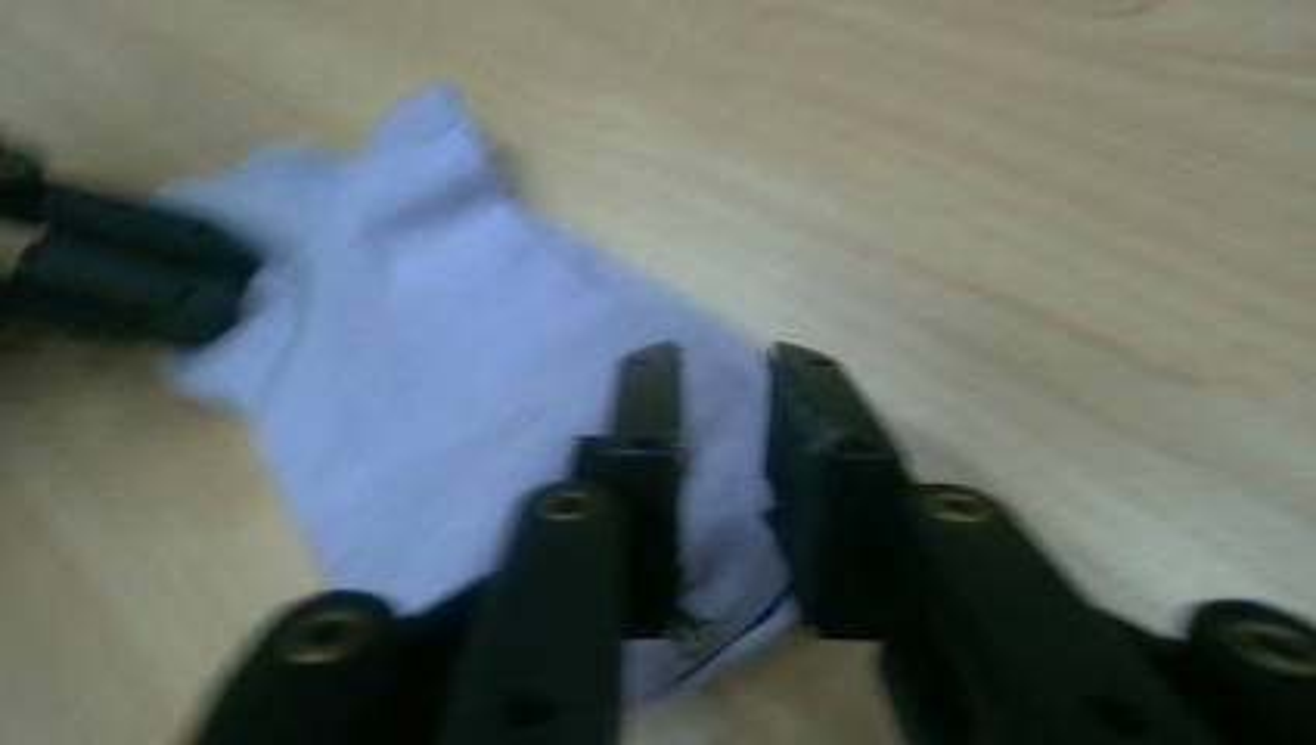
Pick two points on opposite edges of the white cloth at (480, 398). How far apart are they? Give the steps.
Real span ≈ 9.5 cm
Opposite edges: (326, 581), (603, 255)
Apparent span = √((603 - 326)² + (581 - 255)²) = 428 px
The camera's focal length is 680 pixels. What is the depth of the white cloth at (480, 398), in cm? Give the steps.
Depth = focal length · real span / apparent span = 680 · 9.5 / 428 = 15.1 cm
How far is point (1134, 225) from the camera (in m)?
0.15
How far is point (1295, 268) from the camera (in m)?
0.14
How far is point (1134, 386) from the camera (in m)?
0.13
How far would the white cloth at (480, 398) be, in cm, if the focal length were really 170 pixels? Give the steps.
Depth = focal length · real span / apparent span = 170 · 9.5 / 428 = 3.8 cm
